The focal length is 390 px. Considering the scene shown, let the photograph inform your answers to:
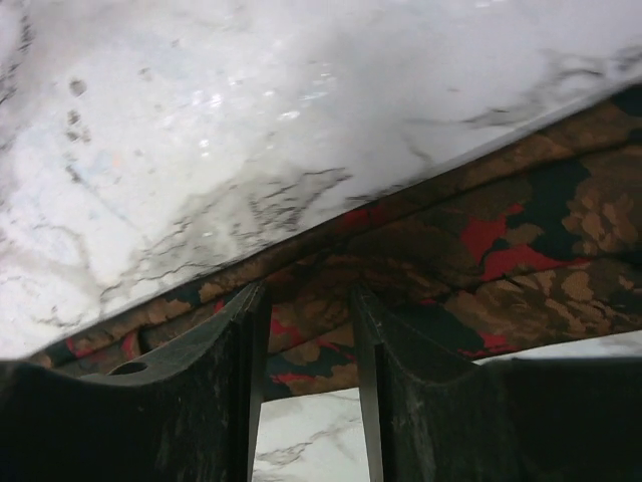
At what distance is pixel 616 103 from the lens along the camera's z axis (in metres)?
0.11

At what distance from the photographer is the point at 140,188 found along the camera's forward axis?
153mm

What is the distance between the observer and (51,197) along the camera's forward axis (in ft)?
0.54

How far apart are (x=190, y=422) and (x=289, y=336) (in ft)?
0.35

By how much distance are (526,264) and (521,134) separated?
0.139 feet

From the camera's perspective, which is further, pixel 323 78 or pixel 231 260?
pixel 231 260

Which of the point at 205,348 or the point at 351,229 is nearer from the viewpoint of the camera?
the point at 205,348

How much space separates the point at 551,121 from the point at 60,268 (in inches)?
8.18

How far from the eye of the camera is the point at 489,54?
0.11m

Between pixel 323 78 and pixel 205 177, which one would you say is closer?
pixel 323 78

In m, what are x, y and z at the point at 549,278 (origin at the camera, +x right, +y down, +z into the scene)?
(0.074, 0.011, 0.129)

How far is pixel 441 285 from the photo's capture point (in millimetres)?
143

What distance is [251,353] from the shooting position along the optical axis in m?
0.11

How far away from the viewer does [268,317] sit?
14.1 centimetres

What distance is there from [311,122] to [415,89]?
0.112 feet

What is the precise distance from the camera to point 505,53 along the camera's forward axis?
0.358 feet

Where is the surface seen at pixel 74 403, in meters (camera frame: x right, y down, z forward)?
(-0.026, 0.016, 0.040)
